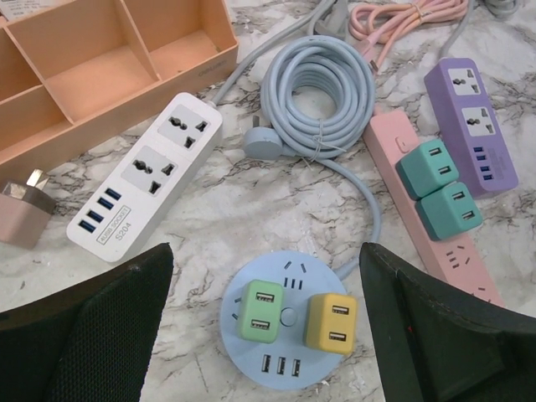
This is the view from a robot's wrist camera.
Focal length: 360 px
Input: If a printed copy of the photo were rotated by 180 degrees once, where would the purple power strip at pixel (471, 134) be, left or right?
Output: left
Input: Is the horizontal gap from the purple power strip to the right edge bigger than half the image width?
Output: no
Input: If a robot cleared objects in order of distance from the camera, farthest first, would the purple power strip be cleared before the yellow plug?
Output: yes
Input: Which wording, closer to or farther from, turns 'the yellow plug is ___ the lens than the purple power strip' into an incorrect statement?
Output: farther from
